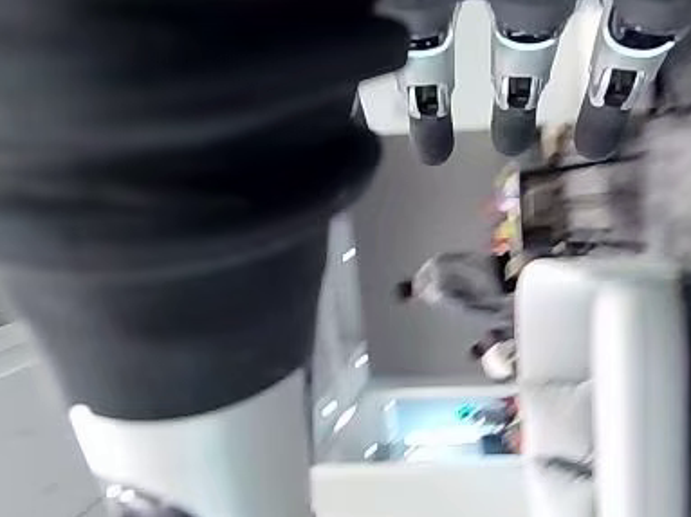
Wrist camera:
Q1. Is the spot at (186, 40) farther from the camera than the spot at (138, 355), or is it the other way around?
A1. The spot at (138, 355).

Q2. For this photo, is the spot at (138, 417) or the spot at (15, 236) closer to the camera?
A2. The spot at (15, 236).

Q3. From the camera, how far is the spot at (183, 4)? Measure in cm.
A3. 6.4 cm.

